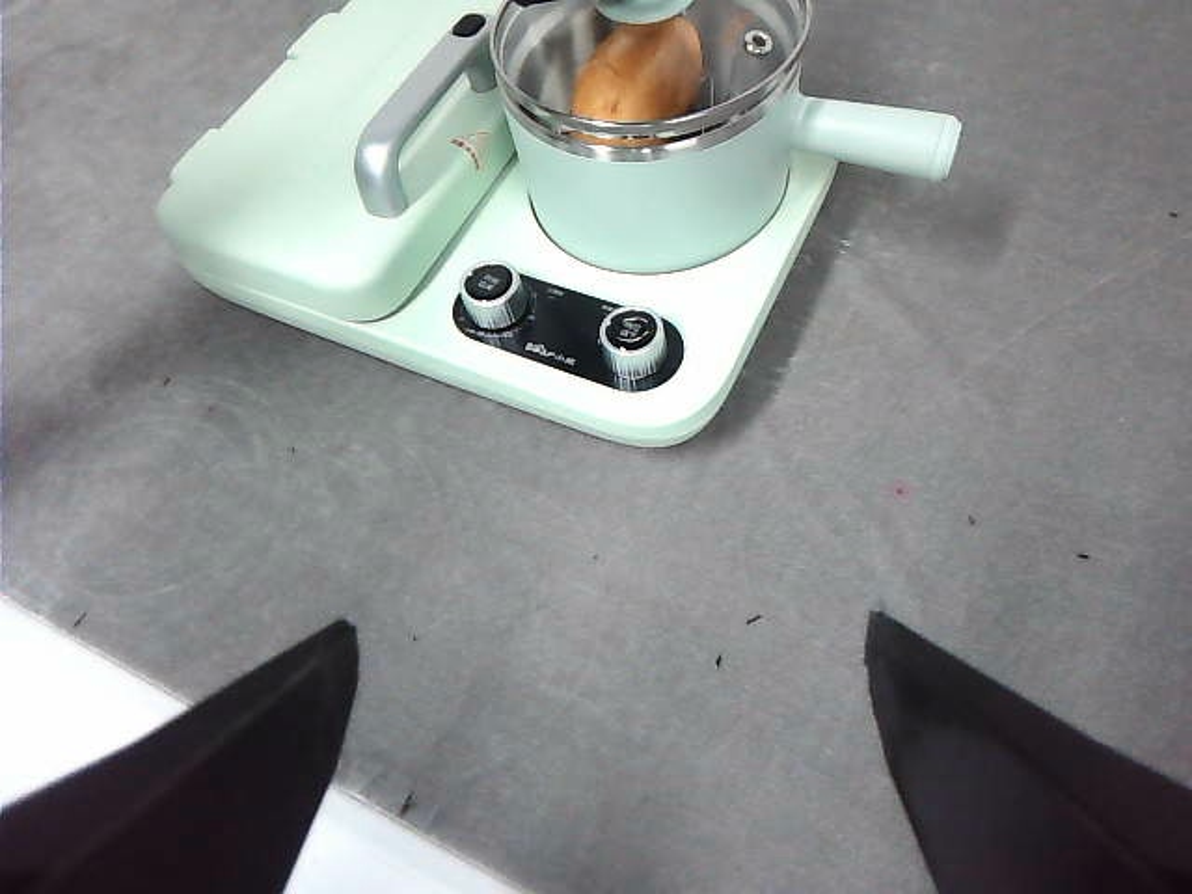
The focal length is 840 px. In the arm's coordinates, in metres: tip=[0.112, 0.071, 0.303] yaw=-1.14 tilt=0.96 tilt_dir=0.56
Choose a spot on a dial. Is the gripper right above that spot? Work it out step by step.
Dial: pixel (630, 341)
Where the gripper would land: (724, 879)
Offset right in the picture ~ -0.027 m
Offset up in the picture ~ 0.233 m
Picture right, in the arm's axes = (cos(yaw), sin(yaw)) = (cos(-1.14), sin(-1.14)) = (0.418, -0.909)
Picture up, in the arm's axes = (-sin(yaw), cos(yaw)) = (0.909, 0.418)
Move = offset right * picture right + offset up * picture up = -0.027 * (0.418, -0.909) + 0.233 * (0.909, 0.418) = (0.201, 0.122) m
Goal = tip + move = (0.112, 0.071) + (0.201, 0.122) = (0.313, 0.193) m
Length of the move = sqrt(0.201**2 + 0.122**2) = 0.235 m
Lined up (within 0.02 m)? 0.235 >= 0.02, so no
